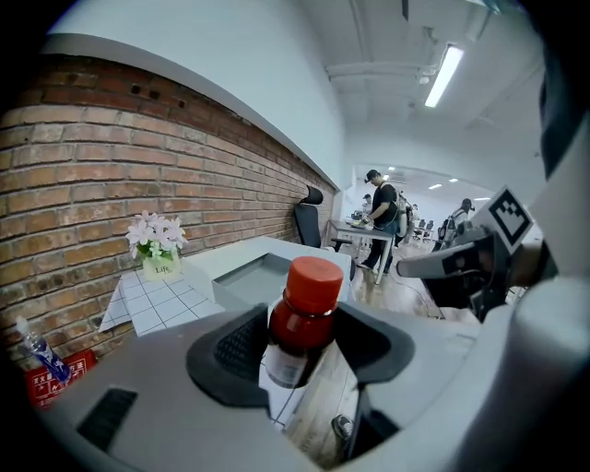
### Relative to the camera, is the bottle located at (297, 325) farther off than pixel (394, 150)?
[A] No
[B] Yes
A

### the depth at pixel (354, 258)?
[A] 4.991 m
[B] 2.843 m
B

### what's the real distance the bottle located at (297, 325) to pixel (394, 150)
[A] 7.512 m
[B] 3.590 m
B

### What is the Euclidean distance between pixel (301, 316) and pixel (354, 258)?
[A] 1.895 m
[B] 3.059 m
B

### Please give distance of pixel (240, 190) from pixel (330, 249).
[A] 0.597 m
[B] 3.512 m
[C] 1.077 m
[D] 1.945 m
C

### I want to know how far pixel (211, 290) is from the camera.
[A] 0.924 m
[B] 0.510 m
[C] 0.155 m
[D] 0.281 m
D

